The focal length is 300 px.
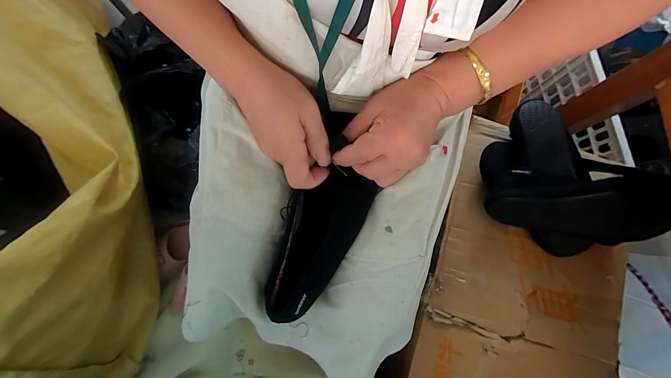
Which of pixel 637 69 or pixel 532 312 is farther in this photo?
pixel 532 312

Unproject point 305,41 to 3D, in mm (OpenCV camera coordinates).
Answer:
(-25, -120, 242)

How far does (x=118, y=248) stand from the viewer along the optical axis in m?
0.543

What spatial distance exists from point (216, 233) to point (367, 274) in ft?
0.594

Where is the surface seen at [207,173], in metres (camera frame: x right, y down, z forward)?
(-0.163, -0.019, 0.377)

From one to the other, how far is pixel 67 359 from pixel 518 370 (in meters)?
0.752

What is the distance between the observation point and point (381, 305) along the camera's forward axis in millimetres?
333

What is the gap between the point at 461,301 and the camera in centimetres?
49.2

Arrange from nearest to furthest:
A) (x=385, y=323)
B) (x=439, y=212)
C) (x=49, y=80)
(x=385, y=323) < (x=439, y=212) < (x=49, y=80)

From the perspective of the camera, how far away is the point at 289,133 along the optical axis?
280mm

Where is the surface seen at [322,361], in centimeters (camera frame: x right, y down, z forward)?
(-1.7, 22.8, 39.2)

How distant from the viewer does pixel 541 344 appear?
1.507ft

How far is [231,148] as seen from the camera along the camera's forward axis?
0.366 meters

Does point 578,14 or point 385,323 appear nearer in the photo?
point 578,14

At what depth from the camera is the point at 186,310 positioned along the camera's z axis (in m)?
0.364

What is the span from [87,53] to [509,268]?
0.861 metres

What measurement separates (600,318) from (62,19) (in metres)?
1.087

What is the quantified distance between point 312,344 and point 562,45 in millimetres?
430

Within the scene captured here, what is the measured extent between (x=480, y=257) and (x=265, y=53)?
45.3 cm

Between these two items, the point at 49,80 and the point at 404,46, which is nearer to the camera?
the point at 404,46

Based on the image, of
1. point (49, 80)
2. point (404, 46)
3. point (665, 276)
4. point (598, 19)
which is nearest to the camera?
point (404, 46)

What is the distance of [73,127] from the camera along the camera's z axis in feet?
1.609

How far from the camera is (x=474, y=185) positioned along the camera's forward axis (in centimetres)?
53.5
